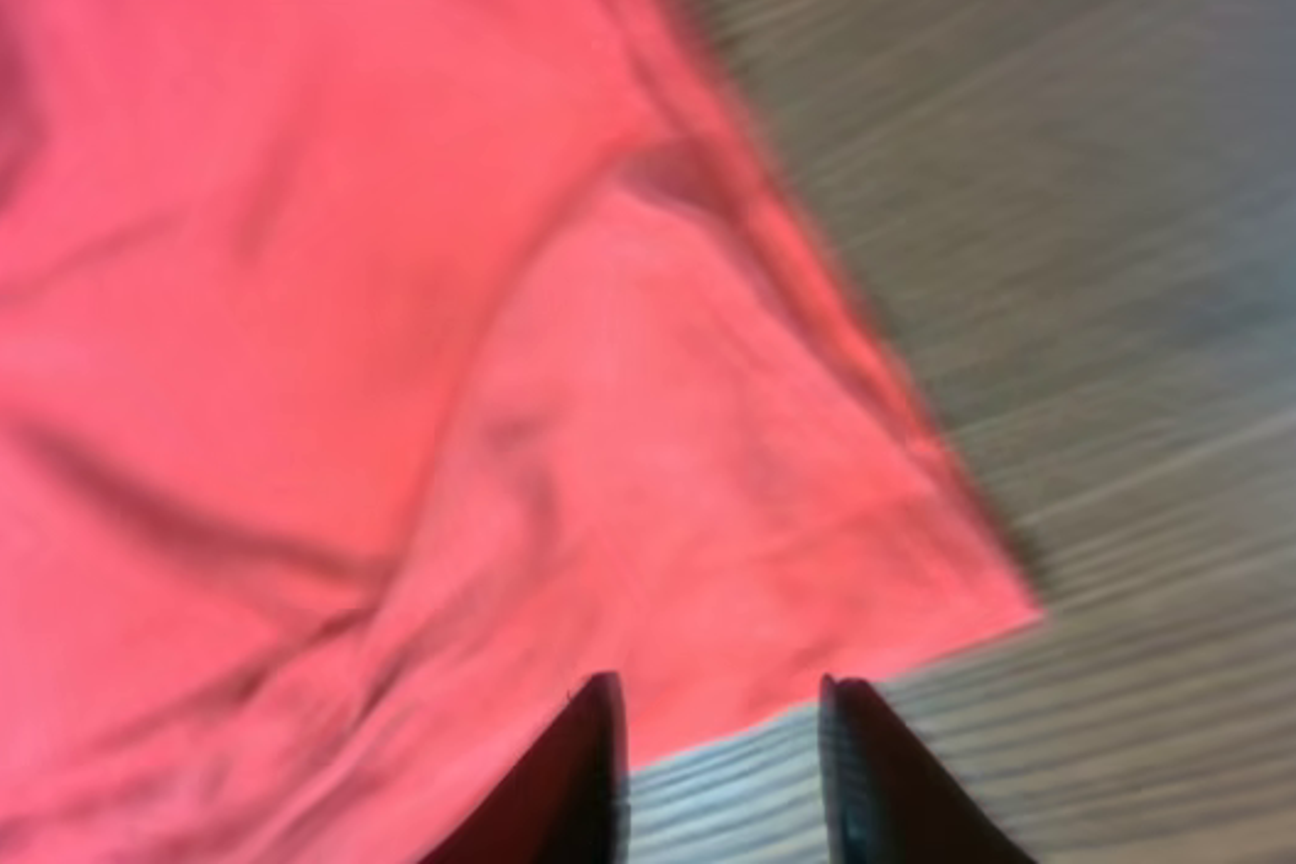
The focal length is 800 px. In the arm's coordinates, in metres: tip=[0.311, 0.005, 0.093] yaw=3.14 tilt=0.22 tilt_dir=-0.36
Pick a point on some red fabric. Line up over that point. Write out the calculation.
Red fabric: pixel (445, 433)
Where the gripper would land: (830, 420)
Offset right in the picture ≈ -0.102 m
Offset up in the picture ≈ -0.011 m
Picture right, in the arm's axes = (cos(yaw), sin(yaw)) = (cos(3.14), sin(3.14)) = (-1.000, 0.002)
Picture up, in the arm's axes = (-sin(yaw), cos(yaw)) = (-0.002, -1.000)
Move = offset right * picture right + offset up * picture up = -0.102 * (-1.000, 0.002) + (-0.011) * (-0.002, -1.000) = (0.102, 0.011) m
Goal = tip + move = (0.311, 0.005) + (0.102, 0.011) = (0.413, 0.016) m
Length of the move = sqrt(0.102^2 + 0.011^2) = 0.103 m
Lined up before moving (within 0.02 m)? 0.103 >= 0.02, so no
